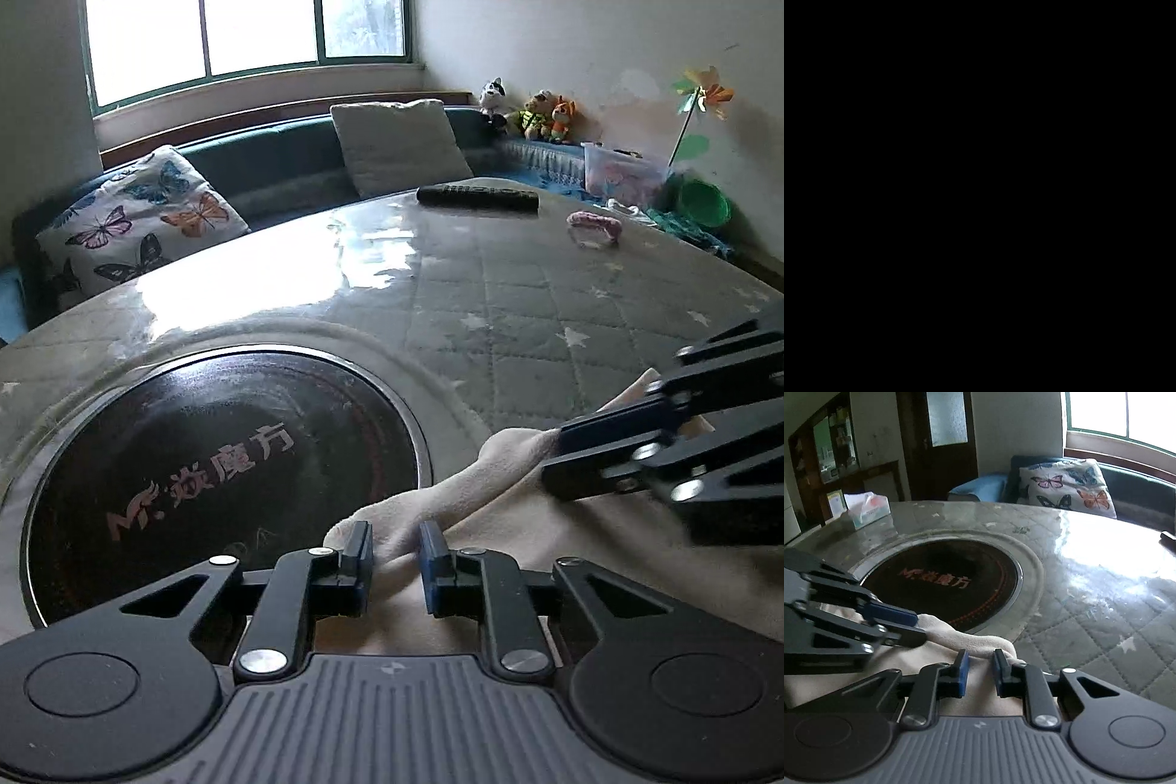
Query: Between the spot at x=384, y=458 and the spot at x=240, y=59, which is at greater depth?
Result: The spot at x=240, y=59
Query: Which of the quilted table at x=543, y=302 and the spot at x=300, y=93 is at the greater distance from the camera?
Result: The spot at x=300, y=93
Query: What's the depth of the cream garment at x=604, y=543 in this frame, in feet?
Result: 0.5 ft
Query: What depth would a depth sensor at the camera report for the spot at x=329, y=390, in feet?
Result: 0.9 ft
